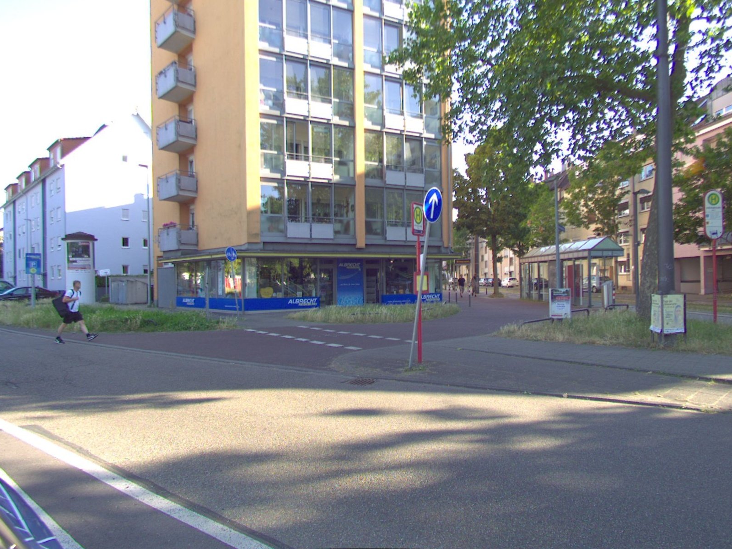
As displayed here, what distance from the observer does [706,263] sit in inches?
1337

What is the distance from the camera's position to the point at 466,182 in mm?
33036

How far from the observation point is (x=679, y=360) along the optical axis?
850cm

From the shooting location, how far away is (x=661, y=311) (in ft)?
33.8

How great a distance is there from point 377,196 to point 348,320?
364 inches

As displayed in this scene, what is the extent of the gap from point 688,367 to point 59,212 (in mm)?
50704

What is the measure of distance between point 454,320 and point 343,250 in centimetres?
680

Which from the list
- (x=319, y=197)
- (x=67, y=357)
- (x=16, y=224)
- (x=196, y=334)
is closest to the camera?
(x=67, y=357)

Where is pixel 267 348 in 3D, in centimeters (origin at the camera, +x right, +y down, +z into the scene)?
(-244, 179, 1140)

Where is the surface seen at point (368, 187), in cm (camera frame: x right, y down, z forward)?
(13, -413, 2232)

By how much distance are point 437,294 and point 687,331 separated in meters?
15.3

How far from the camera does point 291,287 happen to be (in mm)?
23957

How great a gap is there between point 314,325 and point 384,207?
27.5 ft

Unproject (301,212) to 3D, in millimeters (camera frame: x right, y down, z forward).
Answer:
(-3129, -2923, 22297)

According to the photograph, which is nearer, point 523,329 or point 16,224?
point 523,329

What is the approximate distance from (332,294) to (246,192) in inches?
343

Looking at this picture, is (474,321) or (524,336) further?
(474,321)

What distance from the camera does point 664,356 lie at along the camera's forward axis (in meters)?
9.04

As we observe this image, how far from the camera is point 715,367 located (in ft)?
25.7

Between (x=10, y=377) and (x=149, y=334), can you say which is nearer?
(x=10, y=377)

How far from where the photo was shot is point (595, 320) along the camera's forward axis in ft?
46.2

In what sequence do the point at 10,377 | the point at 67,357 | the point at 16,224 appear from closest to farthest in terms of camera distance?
the point at 10,377
the point at 67,357
the point at 16,224

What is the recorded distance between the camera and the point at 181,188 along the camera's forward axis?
933 inches
